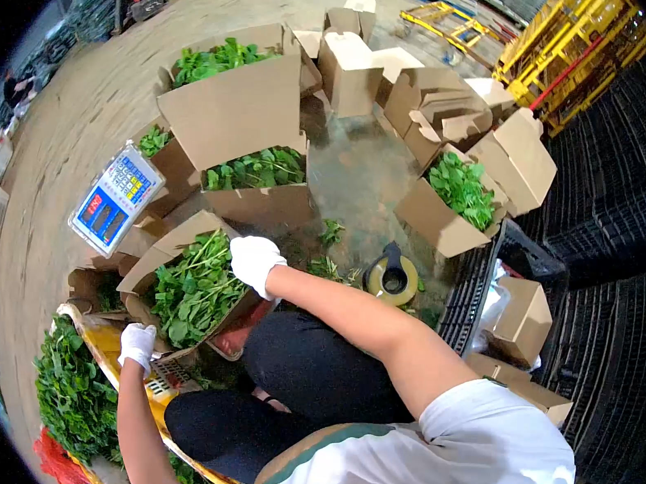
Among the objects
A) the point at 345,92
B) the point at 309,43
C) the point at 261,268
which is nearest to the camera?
the point at 261,268

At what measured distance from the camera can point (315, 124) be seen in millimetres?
860

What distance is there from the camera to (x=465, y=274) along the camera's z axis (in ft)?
2.29

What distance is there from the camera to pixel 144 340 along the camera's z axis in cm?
31.1

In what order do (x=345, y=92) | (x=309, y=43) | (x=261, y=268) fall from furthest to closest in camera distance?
(x=309, y=43) > (x=345, y=92) > (x=261, y=268)

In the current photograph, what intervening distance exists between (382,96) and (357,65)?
0.759 ft

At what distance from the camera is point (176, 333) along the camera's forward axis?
0.40m

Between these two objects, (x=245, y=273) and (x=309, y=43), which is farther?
(x=309, y=43)

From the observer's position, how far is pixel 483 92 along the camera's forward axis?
66.6 cm

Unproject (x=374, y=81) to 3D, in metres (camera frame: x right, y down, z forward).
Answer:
(0.165, -0.550, 0.719)

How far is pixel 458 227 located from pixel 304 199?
0.48 metres

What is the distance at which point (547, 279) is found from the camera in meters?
0.59

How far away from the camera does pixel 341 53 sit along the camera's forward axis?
2.171 feet

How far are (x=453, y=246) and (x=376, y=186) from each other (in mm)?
325

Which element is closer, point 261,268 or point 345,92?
point 261,268

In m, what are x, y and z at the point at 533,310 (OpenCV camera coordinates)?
(0.540, 0.175, 0.464)

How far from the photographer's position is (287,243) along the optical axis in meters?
0.77

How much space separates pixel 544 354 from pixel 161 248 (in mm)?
1072

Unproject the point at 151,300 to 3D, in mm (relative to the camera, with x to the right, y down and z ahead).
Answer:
(-398, 131, 470)

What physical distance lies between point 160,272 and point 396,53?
1078 mm

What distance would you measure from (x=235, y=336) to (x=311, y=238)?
369 mm

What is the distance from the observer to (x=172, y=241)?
0.42m
